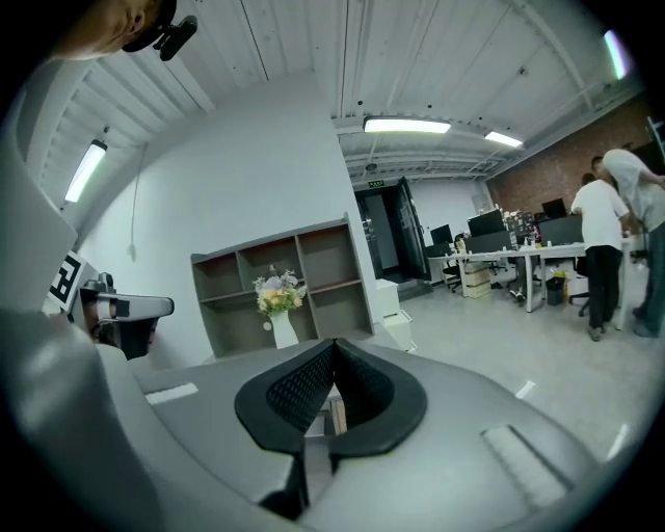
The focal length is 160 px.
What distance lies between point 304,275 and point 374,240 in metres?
3.315

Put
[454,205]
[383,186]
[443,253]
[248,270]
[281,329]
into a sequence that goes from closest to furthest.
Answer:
1. [281,329]
2. [248,270]
3. [443,253]
4. [383,186]
5. [454,205]

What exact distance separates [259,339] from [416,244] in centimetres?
324.6

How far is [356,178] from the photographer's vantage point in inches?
118.91

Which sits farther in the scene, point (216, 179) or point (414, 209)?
point (414, 209)

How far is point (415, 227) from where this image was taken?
2934 mm

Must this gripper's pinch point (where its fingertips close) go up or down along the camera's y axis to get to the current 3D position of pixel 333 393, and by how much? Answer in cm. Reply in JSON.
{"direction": "down", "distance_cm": 32.0}

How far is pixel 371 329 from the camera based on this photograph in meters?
0.703

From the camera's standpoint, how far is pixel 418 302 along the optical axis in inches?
108.50

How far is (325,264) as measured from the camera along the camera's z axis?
32.24 inches

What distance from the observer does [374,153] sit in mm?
2232

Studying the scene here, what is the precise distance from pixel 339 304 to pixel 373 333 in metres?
0.229

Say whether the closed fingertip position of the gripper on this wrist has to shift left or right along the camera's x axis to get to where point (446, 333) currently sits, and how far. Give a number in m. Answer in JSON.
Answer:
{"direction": "right", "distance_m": 1.341}

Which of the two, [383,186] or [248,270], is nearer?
[248,270]

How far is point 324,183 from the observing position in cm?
83.1

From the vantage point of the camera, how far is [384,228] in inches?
153.48

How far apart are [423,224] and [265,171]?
358.7 cm

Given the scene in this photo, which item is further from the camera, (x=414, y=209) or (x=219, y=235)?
(x=414, y=209)

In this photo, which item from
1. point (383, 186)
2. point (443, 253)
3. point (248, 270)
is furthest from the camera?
point (383, 186)

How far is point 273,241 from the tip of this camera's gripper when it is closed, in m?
0.687

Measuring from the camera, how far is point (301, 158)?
2.728ft

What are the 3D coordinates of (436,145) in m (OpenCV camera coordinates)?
(1.933, -2.195, 2.210)

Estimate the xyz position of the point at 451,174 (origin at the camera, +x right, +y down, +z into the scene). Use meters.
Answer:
(2.915, -2.203, 3.028)

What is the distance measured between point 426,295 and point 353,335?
2.967 meters

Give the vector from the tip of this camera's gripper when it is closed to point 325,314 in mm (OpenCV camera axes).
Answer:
(-37, 224, 706)

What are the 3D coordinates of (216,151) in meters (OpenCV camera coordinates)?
(-0.840, -0.800, 0.818)

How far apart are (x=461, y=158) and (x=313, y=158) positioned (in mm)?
3633
